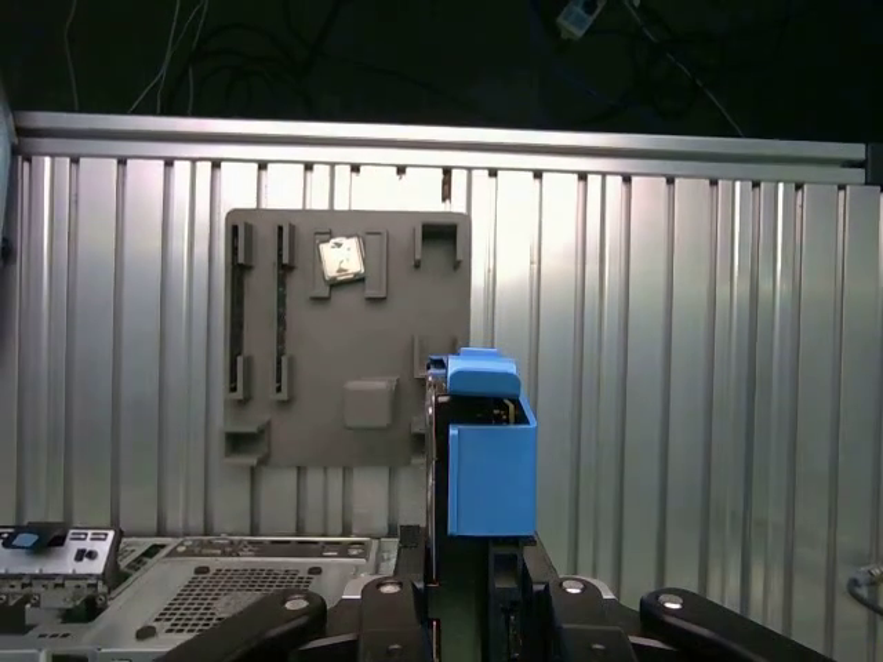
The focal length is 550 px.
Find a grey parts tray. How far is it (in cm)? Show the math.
Pixel: (326, 355)
Opposite edges: (345, 465), (348, 211)
Size in pixels = sqrt((348 - 345)^2 + (465 - 211)^2) = 254 px
Actual size: about 21.7 cm
Depth = focal length * actual size / size in pixels = 550 * 21.7 / 254 = 47.0 cm
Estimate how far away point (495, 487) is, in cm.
12.3
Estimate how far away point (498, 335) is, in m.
0.480
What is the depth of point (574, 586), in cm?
10.8
